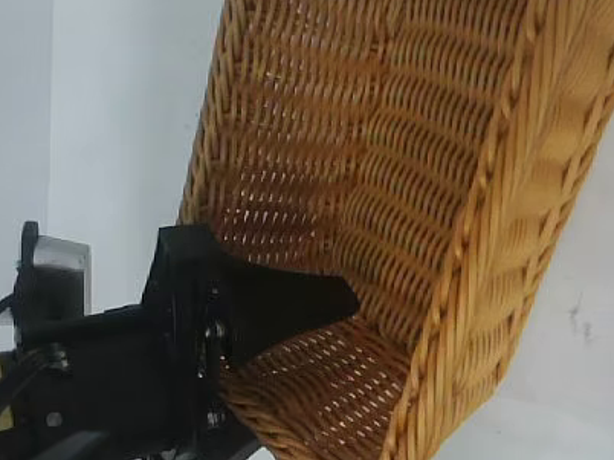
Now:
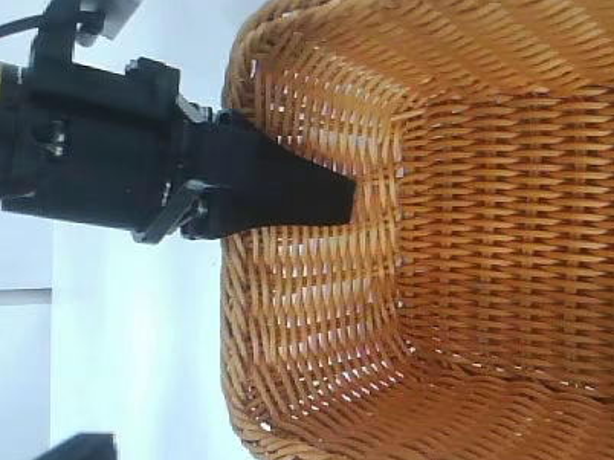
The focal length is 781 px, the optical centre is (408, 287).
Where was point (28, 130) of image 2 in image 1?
moved
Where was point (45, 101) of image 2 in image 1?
moved
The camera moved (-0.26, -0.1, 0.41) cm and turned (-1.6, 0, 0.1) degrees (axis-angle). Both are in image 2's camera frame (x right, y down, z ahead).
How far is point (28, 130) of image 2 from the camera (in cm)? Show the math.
Match in image 1: it moved, so can't triangulate
Depth by eye ~ 25.6 cm
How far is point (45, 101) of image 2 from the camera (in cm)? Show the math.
Match in image 1: it moved, so can't triangulate
Depth by eye ~ 25.9 cm
